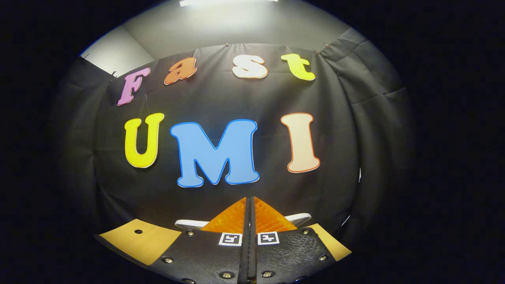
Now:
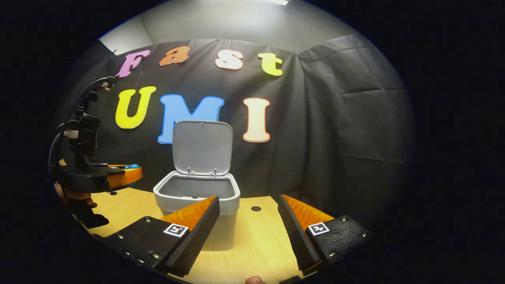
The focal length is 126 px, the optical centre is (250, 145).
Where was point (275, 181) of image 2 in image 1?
[326, 210]
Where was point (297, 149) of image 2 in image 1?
[348, 169]
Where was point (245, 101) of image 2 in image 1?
[283, 119]
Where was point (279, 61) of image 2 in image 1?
[306, 62]
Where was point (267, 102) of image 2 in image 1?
[310, 117]
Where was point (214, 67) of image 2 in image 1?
[233, 78]
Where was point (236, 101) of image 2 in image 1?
[272, 121]
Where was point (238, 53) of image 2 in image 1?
[257, 58]
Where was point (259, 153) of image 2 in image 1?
[306, 184]
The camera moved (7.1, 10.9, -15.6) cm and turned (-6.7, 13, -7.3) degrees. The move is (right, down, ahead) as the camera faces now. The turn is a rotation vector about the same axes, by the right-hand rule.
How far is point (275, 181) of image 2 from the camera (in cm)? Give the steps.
Match in image 1: (326, 210)
Lens distortion: too large to triangulate
Depth ≈ 77.6 cm
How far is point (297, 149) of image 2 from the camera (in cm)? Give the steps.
Match in image 1: (348, 169)
Lens distortion: too large to triangulate
Depth ≈ 79.9 cm
